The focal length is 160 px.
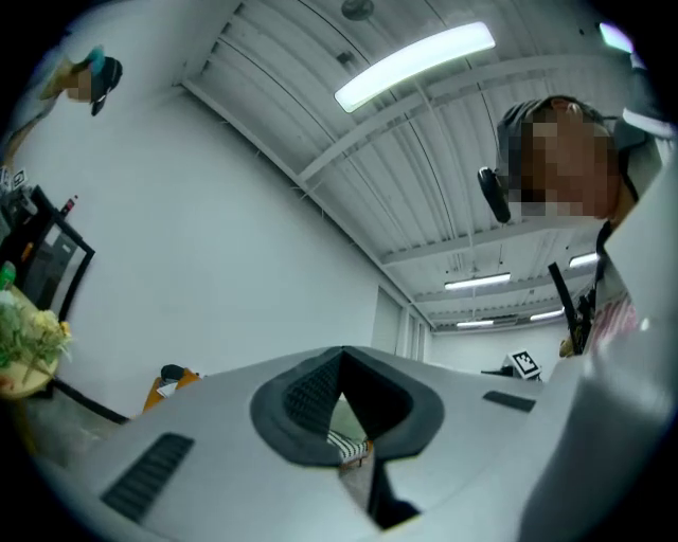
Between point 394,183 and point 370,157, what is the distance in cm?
33.5

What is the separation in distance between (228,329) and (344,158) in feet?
5.17

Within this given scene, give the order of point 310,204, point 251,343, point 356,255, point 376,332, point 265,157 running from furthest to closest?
point 376,332, point 356,255, point 310,204, point 265,157, point 251,343

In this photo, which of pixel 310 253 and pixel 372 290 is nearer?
pixel 310 253

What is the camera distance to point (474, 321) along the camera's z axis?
11.841 feet

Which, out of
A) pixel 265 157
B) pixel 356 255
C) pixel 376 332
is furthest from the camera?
pixel 376 332

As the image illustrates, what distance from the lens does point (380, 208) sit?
1617 millimetres

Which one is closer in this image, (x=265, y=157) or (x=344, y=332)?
(x=265, y=157)

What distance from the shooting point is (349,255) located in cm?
192.1

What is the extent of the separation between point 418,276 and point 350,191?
75.27 inches

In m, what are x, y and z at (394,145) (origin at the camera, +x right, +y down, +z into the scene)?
(0.436, -0.985, 1.039)

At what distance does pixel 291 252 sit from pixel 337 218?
2.087ft

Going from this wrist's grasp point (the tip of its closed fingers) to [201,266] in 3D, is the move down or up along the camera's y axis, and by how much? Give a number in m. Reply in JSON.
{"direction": "up", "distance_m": 0.076}

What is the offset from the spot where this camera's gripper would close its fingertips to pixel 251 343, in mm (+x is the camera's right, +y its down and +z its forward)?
(-594, 440, 826)

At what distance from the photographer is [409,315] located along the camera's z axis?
11.400 ft

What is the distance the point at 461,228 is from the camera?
153.1 cm

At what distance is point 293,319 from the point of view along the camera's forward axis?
122.2cm

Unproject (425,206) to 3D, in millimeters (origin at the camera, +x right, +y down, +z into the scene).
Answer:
(877, -646, 1458)

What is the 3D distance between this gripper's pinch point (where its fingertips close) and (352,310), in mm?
1735

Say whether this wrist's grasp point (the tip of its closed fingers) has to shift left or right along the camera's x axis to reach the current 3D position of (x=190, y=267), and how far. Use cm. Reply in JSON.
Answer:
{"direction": "left", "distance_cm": 87.8}

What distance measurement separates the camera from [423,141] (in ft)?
3.07

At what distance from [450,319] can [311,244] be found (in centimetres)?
446.6

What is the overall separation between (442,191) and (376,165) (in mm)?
651

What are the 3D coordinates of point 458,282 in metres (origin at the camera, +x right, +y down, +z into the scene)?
(1.737, 0.179, 2.026)

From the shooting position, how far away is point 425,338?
4.10 metres

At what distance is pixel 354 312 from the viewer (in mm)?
1810
